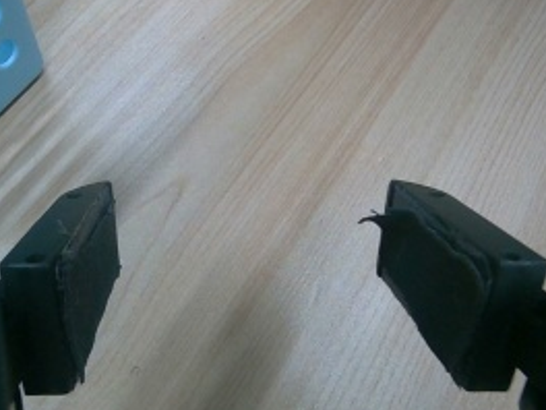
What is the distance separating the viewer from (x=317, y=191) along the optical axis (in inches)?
6.19

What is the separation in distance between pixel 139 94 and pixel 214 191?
0.046 metres

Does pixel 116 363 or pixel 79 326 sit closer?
pixel 79 326

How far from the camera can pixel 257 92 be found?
0.168 metres

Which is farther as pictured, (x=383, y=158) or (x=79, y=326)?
(x=383, y=158)

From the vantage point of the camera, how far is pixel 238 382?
0.422 ft

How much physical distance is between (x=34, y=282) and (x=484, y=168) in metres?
0.158

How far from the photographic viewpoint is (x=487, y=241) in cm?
7.8

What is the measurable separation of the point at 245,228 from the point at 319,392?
0.179ft

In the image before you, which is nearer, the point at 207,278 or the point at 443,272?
the point at 443,272

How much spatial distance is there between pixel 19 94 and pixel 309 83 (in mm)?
105

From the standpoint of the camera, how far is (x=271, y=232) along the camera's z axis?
14.8 centimetres

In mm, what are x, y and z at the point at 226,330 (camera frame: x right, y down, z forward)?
(-14, 38, 134)

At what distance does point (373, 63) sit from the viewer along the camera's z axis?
183 mm

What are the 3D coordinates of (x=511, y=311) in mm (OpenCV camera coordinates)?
(37, 17, 75)

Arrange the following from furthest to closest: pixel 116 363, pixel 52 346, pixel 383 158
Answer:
pixel 383 158 > pixel 116 363 > pixel 52 346

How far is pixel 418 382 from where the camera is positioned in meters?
0.139

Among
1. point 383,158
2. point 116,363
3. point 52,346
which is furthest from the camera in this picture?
point 383,158

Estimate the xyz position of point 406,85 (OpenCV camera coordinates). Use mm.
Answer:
(51, -46, 182)

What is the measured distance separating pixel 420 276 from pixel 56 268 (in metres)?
0.067

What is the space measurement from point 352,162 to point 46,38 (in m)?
0.122

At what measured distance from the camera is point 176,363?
0.417 feet

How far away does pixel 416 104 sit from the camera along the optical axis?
17.9cm
